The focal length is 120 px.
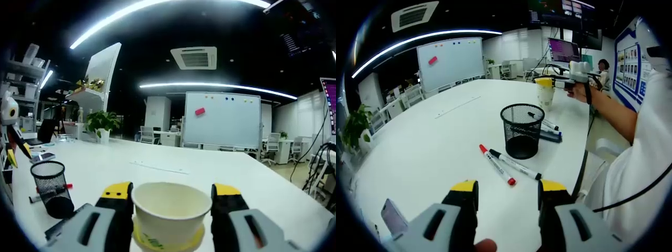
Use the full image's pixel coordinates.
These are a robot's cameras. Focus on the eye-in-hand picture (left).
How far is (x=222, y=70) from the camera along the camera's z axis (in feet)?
9.352

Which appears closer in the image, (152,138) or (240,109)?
(240,109)

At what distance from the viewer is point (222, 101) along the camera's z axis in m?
1.197

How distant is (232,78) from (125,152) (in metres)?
3.828

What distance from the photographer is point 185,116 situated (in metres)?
1.347

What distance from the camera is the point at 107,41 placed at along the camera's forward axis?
189.8cm

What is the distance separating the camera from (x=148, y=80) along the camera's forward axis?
13.442 feet

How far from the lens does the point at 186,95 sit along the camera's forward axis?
1.355m

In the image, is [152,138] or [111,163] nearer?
[111,163]

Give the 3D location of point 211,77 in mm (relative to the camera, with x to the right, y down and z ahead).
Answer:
(1402, -1588, 3453)

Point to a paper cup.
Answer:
[171, 209]

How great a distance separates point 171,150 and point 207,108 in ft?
2.101

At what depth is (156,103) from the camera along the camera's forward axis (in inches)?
243.56

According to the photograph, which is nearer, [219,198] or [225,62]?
[219,198]

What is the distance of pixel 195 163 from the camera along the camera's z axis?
619mm

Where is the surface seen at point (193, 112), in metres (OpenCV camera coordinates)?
(0.295, -0.153, 1.312)

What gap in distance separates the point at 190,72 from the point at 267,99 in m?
4.290

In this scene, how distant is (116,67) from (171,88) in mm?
2738
